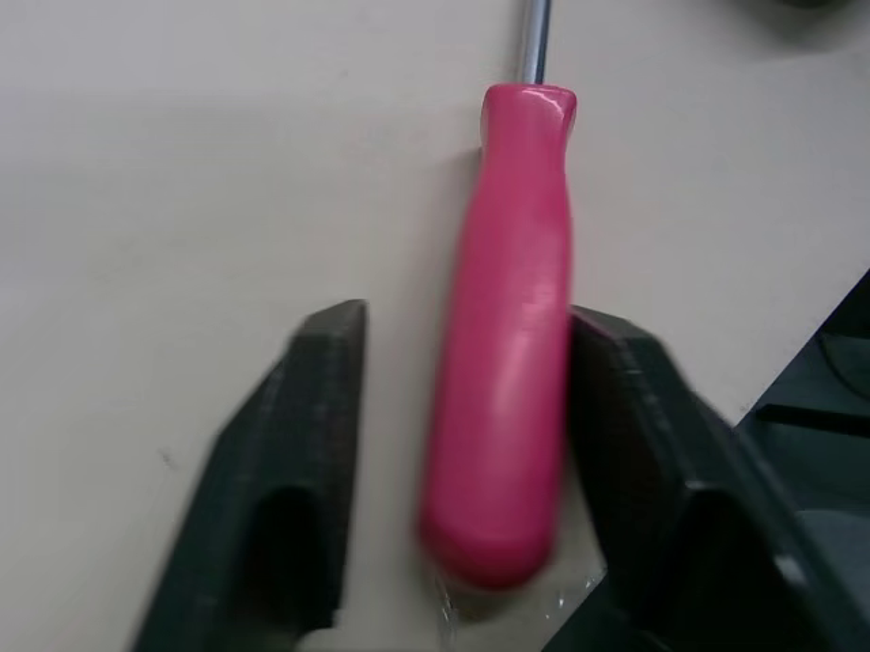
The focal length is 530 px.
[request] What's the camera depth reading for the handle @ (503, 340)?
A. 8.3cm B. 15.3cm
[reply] A
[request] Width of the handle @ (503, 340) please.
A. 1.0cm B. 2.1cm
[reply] B
